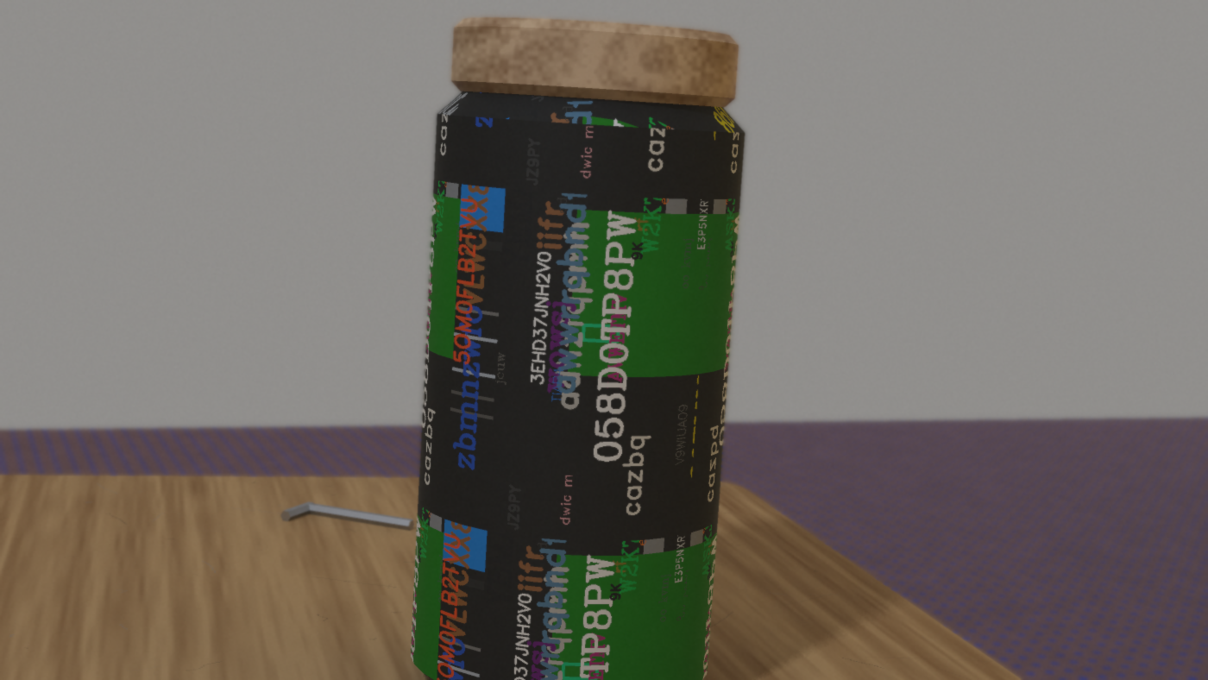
Please tell me the depth of the jar located at (576, 351) as seen from the camera.
A) 61.8 centimeters B) 34.3 centimeters C) 111.2 centimeters D) 200.3 centimeters

B

Is the hex key located at (347, 515) farther from the camera than the spot at pixel (481, 380), or is it the other way around?
A) the spot at pixel (481, 380) B) the hex key located at (347, 515)

B

Distance of the spot at pixel (716, 626) from the lens?
A) 89.8 centimeters B) 43.6 centimeters

B

Find the distance between the spot at pixel (1135, 574) and the camera.
A) 48.3 centimeters B) 189.8 centimeters C) 376.4 centimeters D) 95.7 centimeters

C

I'm trying to tell which is farther from the camera, the spot at pixel (831, 536) or the spot at pixel (595, 571).
A) the spot at pixel (595, 571) B) the spot at pixel (831, 536)

B

Can you tell how far the spot at pixel (652, 630) is from the camera?
A) 159.6 centimeters B) 75.5 centimeters C) 35.7 centimeters

C

